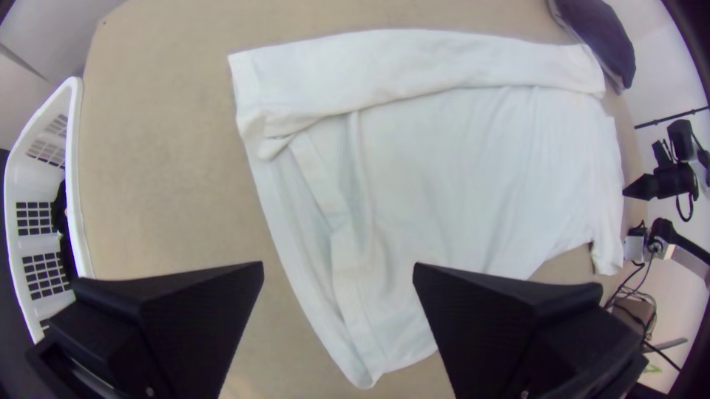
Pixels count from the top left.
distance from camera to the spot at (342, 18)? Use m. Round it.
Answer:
0.23 m
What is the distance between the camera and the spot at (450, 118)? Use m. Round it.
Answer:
0.23 m
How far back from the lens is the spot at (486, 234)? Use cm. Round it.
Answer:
23 cm
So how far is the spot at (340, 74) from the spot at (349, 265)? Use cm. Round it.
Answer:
17 cm
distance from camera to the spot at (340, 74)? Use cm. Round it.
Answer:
21 cm
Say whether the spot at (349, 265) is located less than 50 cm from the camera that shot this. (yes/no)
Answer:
Yes
